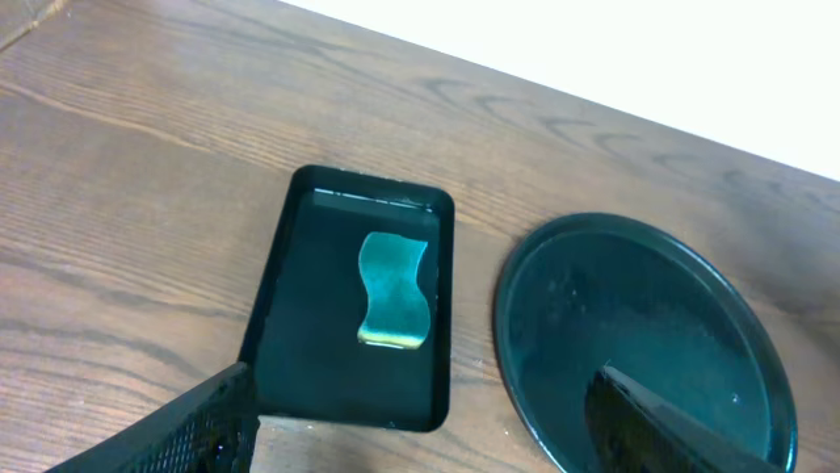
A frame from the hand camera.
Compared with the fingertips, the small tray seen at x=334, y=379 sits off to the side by 8.5 cm left.
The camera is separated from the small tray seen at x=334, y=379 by 40.5 cm.
